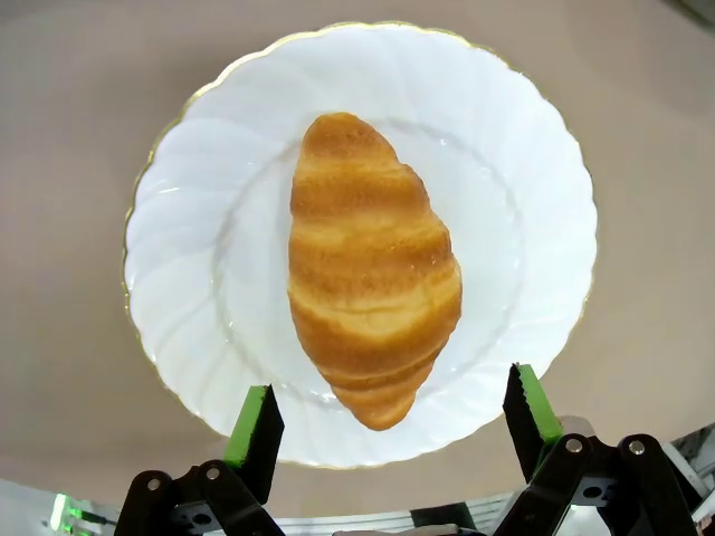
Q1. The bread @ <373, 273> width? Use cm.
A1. 6.6 centimetres

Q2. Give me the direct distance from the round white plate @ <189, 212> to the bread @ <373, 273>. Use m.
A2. 0.076 metres

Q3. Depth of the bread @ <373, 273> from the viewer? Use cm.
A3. 13.3 centimetres

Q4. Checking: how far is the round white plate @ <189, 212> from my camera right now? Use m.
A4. 0.148 metres

